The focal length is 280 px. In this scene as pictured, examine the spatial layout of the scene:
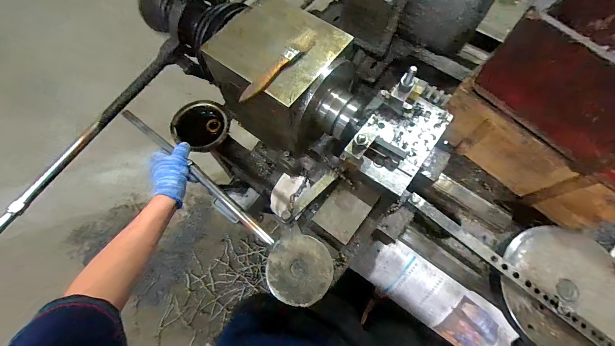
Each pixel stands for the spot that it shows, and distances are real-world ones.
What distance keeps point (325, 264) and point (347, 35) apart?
0.342m

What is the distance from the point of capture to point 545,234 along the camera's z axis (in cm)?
44.6

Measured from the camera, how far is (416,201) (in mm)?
463

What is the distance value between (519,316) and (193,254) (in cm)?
121.7

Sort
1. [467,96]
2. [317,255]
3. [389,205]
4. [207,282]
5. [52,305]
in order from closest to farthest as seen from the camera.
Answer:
[52,305] < [317,255] < [389,205] < [467,96] < [207,282]

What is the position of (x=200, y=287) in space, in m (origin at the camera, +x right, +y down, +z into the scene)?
(-0.477, 0.509, 1.240)

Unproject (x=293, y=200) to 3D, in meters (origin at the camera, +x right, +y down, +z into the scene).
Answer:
(-0.024, 0.044, 0.454)

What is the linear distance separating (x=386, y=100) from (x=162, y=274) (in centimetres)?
121.9

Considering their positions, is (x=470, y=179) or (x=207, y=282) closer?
(x=470, y=179)

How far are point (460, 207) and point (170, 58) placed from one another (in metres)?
0.606

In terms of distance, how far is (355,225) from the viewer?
17.39 inches

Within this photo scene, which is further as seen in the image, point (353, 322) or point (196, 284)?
point (196, 284)

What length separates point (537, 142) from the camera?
1.630 feet

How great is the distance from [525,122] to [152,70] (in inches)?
26.87

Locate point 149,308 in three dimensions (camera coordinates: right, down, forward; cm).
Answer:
(-67.1, 57.5, 117.9)

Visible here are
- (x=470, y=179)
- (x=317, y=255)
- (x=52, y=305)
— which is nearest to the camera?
(x=52, y=305)

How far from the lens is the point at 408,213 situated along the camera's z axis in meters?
0.467

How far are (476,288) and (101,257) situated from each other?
571 mm

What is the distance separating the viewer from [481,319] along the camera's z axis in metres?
0.500

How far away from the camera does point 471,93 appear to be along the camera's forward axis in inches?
20.84

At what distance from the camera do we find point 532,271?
16.79 inches

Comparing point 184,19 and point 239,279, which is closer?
point 184,19

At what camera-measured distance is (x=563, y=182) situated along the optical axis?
0.504 metres
